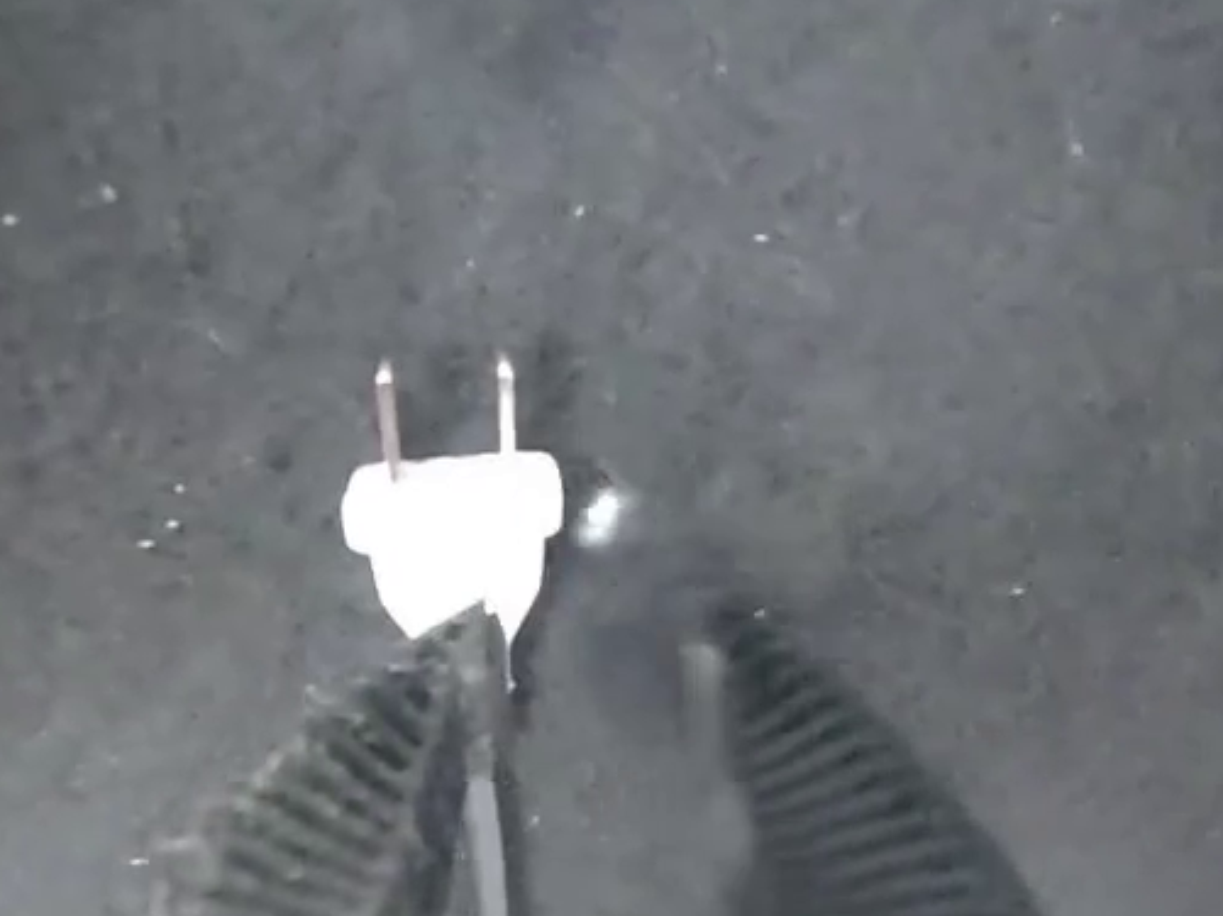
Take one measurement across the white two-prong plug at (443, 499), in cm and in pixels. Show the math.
True span ≈ 2.5 cm
Edges: (342, 499), (562, 499)
Span in pixels = 562 - 342 = 220 px
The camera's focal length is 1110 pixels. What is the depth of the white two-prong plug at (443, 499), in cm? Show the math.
Depth = focal length × true span / span in pixels = 1110 × 2.5 / 220 = 12.6 cm
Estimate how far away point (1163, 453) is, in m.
0.132
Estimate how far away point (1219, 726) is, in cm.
14.5
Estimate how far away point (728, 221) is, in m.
0.120
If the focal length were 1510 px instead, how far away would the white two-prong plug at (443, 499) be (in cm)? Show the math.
Depth = focal length × true span / span in pixels = 1510 × 2.5 / 220 = 17.2 cm
